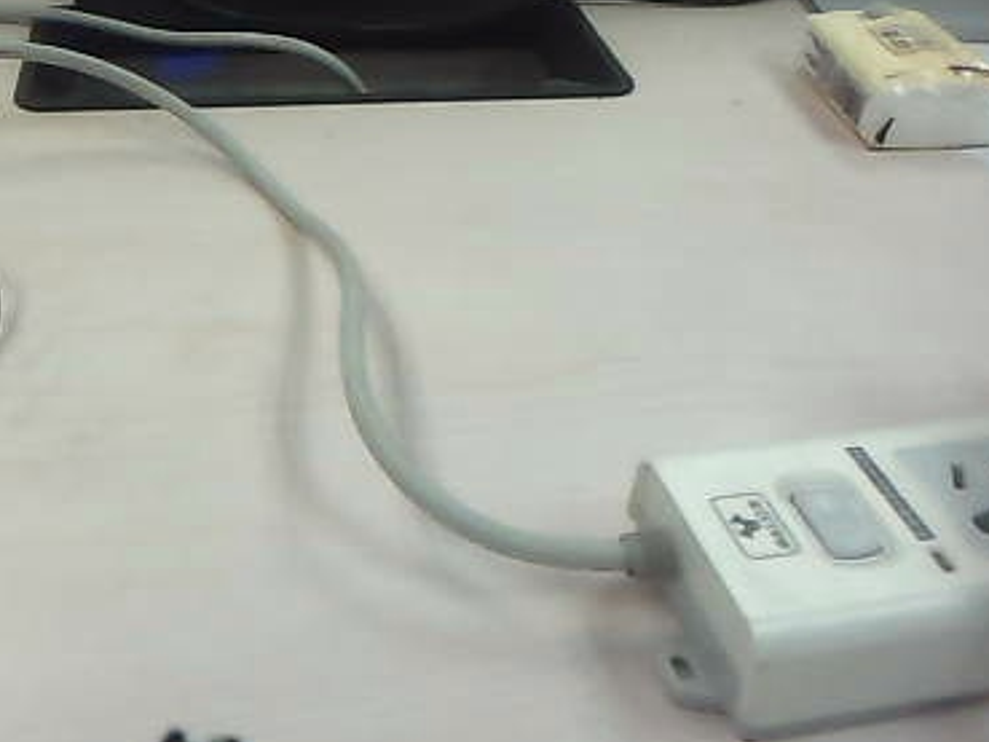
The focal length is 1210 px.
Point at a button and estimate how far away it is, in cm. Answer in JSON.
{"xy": [829, 507], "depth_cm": 26.2}
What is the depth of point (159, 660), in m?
0.27
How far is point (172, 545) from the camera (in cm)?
29.9
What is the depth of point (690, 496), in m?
0.26
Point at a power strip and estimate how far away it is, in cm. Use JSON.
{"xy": [837, 574], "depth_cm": 24.7}
